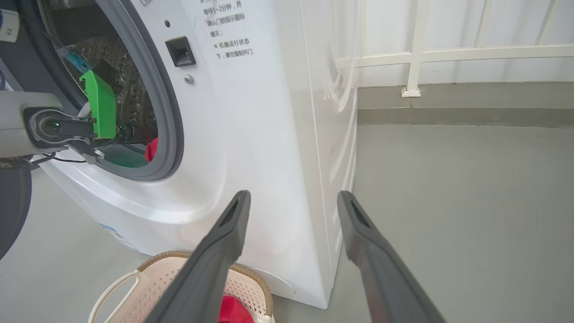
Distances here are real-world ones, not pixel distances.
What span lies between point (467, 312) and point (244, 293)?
385 millimetres

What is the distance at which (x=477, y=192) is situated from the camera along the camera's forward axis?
539 mm

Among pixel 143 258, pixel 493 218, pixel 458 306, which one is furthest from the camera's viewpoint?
pixel 143 258

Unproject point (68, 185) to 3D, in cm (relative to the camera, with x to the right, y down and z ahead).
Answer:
(-45.5, 5.2, 43.6)

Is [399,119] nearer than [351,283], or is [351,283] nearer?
[351,283]

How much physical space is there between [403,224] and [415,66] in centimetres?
61.0

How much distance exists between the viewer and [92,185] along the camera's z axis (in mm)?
407

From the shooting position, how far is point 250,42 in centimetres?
13.4

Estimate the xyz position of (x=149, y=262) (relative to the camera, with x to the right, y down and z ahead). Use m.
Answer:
(-0.261, 0.193, 0.407)

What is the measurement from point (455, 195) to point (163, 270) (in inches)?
27.31

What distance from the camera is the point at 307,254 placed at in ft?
0.900

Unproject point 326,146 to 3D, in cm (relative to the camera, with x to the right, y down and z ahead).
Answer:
(4.6, -1.6, 25.1)

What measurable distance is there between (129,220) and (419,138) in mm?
861

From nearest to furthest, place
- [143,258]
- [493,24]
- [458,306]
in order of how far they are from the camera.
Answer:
1. [458,306]
2. [143,258]
3. [493,24]

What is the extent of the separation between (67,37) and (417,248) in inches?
30.81

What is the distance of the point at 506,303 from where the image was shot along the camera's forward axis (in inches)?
13.73

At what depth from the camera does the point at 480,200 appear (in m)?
0.520

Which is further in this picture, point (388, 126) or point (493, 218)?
point (388, 126)

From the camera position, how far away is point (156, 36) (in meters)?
0.174

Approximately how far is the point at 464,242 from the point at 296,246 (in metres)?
0.409

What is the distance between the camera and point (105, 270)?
0.570 metres

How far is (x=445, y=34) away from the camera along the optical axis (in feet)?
2.438
